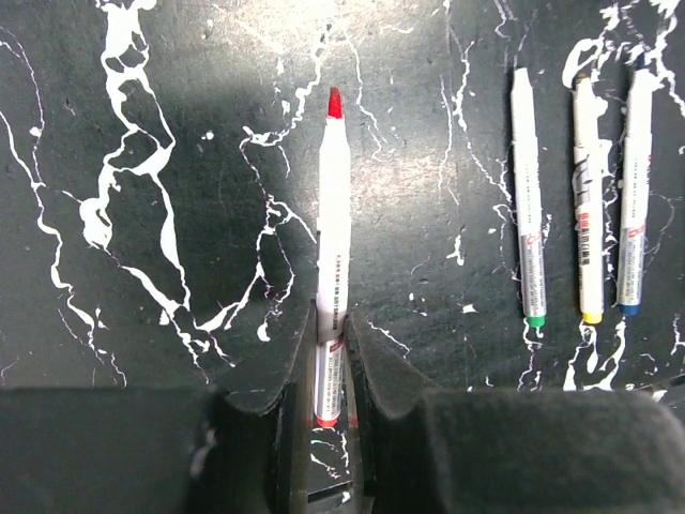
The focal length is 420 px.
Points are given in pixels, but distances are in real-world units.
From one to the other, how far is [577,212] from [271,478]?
0.666ft

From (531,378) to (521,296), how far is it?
0.059 m

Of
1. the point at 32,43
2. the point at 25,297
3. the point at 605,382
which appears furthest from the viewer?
the point at 605,382

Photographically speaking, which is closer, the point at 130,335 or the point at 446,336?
the point at 130,335

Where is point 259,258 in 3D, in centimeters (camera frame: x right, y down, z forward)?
(-3.3, -0.1, 18.6)

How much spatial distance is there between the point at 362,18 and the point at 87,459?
0.554 ft

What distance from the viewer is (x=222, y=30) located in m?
0.151

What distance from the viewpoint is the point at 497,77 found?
0.581 ft

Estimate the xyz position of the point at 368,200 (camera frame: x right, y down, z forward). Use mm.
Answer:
(15, -26, 186)

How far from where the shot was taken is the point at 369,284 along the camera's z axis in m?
0.202

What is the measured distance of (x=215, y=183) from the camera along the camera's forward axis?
6.70 inches

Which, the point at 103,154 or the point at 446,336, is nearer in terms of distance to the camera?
the point at 103,154

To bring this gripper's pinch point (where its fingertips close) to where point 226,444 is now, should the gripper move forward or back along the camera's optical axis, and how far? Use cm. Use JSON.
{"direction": "back", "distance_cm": 10.4}

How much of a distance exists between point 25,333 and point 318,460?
16.0 centimetres

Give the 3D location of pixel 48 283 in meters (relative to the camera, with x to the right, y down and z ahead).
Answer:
(-0.118, 0.010, 0.171)

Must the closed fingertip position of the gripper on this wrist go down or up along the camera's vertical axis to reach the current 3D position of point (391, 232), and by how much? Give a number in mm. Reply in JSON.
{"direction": "up", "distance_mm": 31}

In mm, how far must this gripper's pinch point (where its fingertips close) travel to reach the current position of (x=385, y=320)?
69

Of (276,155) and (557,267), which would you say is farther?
(557,267)

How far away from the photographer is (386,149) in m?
0.179

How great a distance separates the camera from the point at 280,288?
0.193 m

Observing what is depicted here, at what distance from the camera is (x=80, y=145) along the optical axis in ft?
0.510

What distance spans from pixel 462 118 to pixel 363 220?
0.201ft

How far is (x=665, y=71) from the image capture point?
0.191 meters

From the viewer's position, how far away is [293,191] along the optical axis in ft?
0.584

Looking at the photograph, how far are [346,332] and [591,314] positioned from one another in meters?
0.168

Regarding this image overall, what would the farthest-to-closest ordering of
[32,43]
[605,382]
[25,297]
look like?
[605,382], [25,297], [32,43]

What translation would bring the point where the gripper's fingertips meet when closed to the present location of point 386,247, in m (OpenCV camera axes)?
(0.026, -0.024, 0.047)
